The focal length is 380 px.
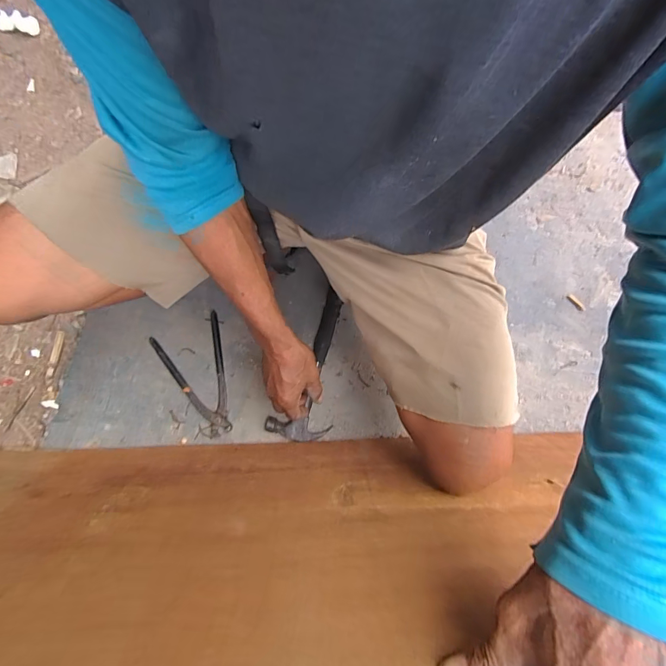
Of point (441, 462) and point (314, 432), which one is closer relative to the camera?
point (441, 462)

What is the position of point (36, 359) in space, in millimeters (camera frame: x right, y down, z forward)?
(-552, 50, 712)

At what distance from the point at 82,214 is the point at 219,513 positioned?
371 millimetres

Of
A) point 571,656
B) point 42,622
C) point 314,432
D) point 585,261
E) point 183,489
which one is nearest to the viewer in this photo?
point 571,656

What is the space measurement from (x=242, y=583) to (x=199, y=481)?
21.6cm

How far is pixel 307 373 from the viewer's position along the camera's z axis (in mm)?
531

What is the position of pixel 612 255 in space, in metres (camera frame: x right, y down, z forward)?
(0.556, -0.154, 0.760)

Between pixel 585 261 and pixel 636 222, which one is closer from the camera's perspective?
pixel 636 222

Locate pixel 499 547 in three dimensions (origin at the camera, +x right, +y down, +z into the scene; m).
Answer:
(0.165, 0.213, 0.379)

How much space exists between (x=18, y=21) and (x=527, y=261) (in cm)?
128.0

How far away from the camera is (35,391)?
696mm

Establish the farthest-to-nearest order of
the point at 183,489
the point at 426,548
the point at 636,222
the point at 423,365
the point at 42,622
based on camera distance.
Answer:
the point at 183,489, the point at 423,365, the point at 426,548, the point at 42,622, the point at 636,222

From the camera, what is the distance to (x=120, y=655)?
10.72 inches

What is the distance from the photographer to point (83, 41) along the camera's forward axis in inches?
9.29

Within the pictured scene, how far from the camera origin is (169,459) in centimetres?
60.5

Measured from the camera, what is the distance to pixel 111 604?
1.044ft

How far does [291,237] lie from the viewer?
0.493 m

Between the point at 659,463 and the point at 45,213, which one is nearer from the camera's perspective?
the point at 659,463

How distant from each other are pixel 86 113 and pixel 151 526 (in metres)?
0.882

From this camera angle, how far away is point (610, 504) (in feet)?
0.721

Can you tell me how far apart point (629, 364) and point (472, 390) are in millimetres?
187

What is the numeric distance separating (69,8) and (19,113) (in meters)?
0.891

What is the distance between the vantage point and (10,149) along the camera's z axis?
2.695ft
